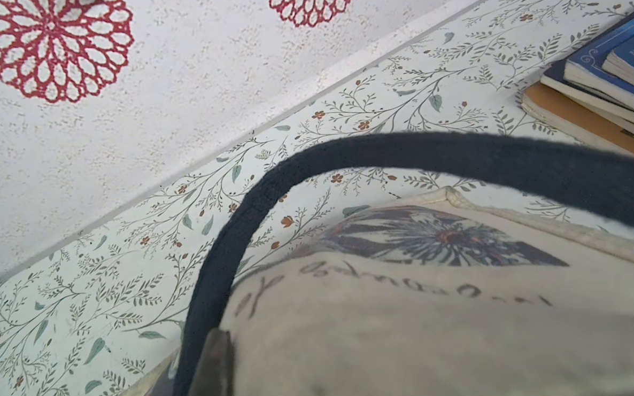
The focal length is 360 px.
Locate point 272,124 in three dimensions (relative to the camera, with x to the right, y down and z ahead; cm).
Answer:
(-7.5, -11.2, 57.1)

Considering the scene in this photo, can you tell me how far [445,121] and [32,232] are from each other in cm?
66.0

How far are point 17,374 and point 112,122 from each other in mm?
341

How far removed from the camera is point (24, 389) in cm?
41.0

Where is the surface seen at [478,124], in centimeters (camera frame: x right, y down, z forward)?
(17.8, -8.2, 45.1)

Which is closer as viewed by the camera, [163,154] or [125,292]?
[125,292]

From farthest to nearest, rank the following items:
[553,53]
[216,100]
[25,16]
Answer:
[216,100] > [553,53] > [25,16]

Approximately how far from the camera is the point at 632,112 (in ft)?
1.189

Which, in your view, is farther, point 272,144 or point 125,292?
point 272,144

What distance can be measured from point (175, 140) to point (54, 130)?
0.181m

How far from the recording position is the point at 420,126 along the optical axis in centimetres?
47.6

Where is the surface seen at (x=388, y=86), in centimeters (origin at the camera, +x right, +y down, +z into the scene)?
(9.8, -15.4, 53.8)

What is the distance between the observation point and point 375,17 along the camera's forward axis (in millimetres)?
569

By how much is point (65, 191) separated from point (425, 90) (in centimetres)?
57.0

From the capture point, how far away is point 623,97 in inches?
13.92

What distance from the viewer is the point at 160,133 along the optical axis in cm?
53.7

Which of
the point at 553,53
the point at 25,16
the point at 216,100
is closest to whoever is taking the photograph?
the point at 25,16

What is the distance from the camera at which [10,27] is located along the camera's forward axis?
0.360 metres

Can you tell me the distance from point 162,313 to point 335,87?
399 mm

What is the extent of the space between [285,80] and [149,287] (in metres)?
0.355

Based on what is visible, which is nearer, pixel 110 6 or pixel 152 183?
pixel 110 6

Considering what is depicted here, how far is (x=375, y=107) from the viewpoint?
52.0 centimetres

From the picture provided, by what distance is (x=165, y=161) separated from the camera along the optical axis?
0.573 metres
